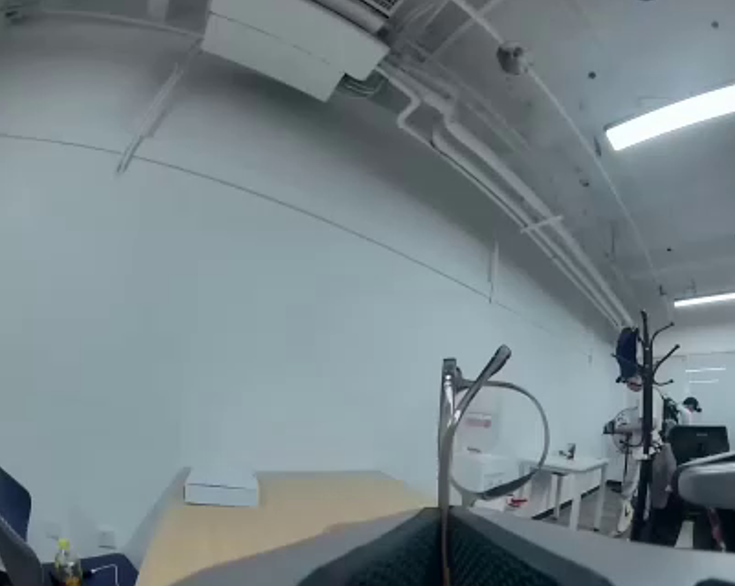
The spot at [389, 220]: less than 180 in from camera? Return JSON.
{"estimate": true}

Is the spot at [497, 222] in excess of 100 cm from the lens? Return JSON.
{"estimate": true}

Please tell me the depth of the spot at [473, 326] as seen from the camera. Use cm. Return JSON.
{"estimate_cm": 204.4}

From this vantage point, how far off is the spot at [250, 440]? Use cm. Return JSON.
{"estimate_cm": 117.3}

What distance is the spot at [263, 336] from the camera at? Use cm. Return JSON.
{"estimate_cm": 136.4}

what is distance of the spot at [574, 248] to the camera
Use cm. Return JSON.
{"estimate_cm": 213.4}

